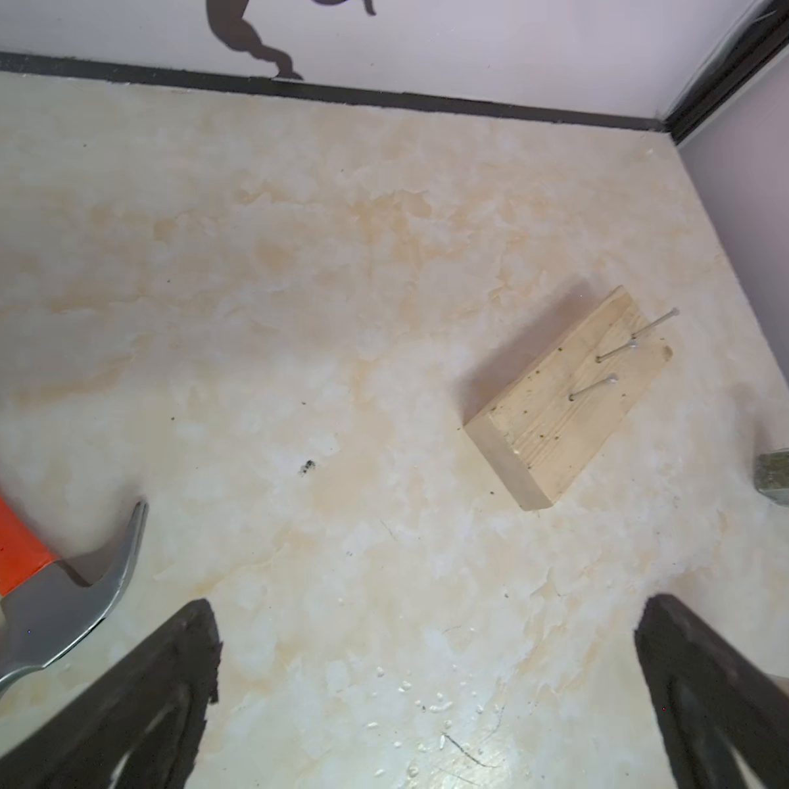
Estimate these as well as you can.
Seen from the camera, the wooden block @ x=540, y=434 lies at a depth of 12.9 inches.
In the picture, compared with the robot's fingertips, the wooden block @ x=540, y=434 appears higher.
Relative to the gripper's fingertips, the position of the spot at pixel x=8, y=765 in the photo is lower.
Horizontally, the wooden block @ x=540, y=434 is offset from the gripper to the right.
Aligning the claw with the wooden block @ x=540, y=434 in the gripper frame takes 3.4 inches right and 3.7 inches down.
